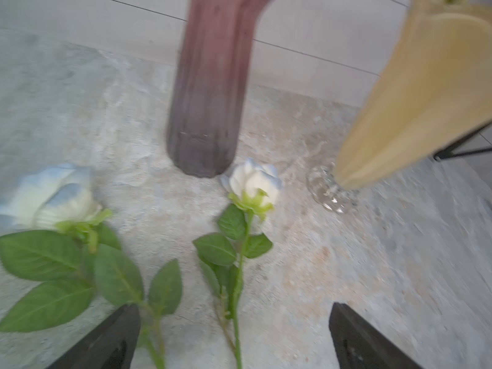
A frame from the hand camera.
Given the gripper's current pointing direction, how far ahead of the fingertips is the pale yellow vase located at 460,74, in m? 0.118 m
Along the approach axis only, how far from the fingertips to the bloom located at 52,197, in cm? 9.0 cm
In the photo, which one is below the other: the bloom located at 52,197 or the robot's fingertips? the robot's fingertips
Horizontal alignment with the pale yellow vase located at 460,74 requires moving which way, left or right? right
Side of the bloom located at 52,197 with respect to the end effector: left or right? left
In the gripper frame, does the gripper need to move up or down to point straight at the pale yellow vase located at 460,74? up
